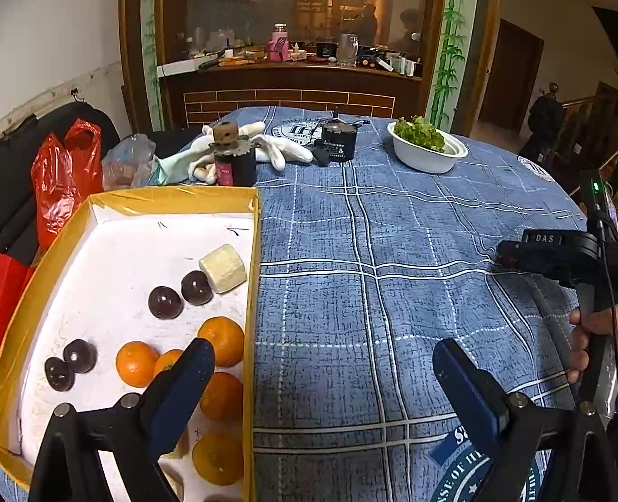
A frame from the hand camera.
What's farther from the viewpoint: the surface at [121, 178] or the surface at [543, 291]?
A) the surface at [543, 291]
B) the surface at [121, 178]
B)
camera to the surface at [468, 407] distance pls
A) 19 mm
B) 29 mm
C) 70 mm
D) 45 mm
C)
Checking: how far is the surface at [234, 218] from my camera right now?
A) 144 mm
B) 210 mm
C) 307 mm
C)
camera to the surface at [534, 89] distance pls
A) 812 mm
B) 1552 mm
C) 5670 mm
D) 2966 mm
D)
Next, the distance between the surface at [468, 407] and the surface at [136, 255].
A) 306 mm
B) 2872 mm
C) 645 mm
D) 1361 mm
A)
